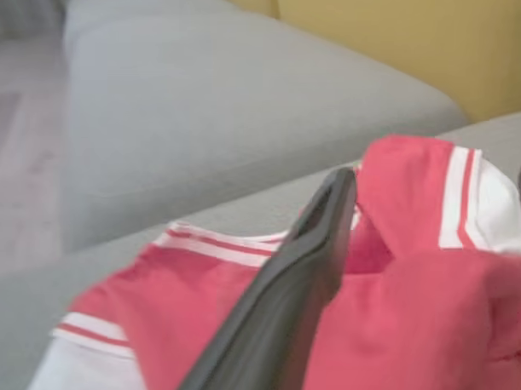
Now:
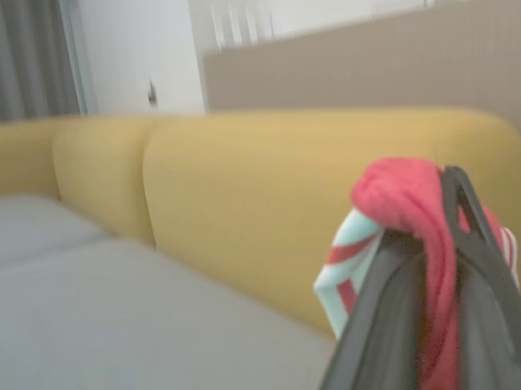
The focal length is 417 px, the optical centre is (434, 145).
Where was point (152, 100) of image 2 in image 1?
out of view
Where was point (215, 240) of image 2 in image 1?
[328, 11]
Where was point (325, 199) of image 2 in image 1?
out of view
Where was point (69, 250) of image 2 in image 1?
[215, 12]
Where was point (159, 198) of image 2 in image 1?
out of view
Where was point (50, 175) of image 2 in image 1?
out of view
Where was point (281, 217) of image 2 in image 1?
out of view
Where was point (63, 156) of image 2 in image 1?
out of view
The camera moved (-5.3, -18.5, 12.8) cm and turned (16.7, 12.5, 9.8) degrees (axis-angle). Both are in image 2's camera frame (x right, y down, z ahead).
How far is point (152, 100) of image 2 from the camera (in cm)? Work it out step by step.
Match in image 1: out of view, so can't triangulate
Depth by eye ≈ 186.8 cm
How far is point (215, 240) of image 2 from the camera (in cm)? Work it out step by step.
Match in image 1: (328, 11)
Lens distortion: small
Without the rotation = (328, 11) rotated by (-16.7, -12.5, -9.8) degrees = (219, 159)
Shift in y = 159 - 240 = -81 px
Pixels from centre = 159 - 145 = 14 px
Depth = (focal length × move down - pixels from centre × move ahead) / shift = (417 × (-18.5) - 14 × 12.8) / (-81) = (-7714.5 - 179.2) / (-81) = -7893.7 / (-81) = 97.5 cm
